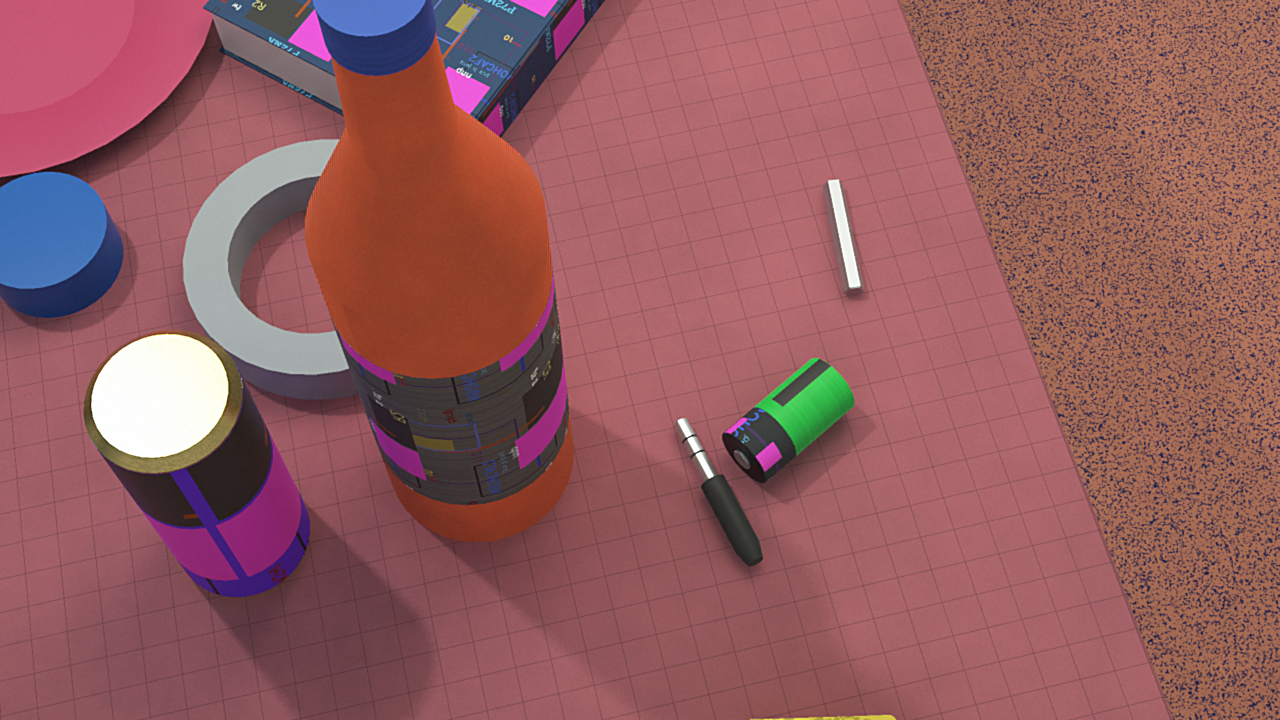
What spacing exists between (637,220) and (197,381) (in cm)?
24.3

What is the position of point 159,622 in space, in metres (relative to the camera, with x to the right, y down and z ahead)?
(-0.188, 0.103, 0.693)

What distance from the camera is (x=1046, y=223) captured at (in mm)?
1858

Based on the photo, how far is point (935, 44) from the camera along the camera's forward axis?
1.962 meters

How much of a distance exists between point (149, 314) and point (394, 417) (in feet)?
0.638

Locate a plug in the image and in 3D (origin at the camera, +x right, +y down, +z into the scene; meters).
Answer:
(721, 499), at (0.032, 0.055, 0.702)

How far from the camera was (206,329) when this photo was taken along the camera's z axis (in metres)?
0.723

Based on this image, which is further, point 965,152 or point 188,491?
point 965,152

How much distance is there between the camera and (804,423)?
0.702m

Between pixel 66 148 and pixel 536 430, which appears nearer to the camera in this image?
pixel 536 430

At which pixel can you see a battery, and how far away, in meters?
[788, 420], 0.700 meters

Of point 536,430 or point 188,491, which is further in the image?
point 536,430

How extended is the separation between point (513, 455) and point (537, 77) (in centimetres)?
22.3

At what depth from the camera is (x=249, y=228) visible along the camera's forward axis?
75.7cm

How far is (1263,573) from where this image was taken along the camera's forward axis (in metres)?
1.683

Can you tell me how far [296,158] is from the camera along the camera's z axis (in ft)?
2.492

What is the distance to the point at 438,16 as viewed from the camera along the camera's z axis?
78.1cm

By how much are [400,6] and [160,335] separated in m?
0.197

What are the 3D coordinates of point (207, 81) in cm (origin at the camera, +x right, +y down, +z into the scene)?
(-19.7, -12.7, 80.8)
